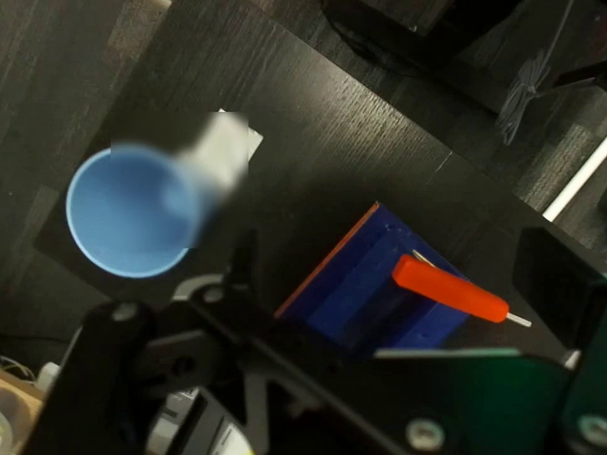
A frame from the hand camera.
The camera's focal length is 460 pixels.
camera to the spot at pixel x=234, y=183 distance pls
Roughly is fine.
That's 52 centimetres.
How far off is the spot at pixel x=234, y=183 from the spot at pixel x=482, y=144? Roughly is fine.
approx 106 centimetres
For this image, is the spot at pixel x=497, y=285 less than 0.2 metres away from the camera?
no
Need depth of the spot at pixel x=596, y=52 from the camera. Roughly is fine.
The camera is 124 centimetres from the spot at pixel x=596, y=52.
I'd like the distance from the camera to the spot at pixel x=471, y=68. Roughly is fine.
It's 131 centimetres away.
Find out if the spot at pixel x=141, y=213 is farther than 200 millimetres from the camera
yes
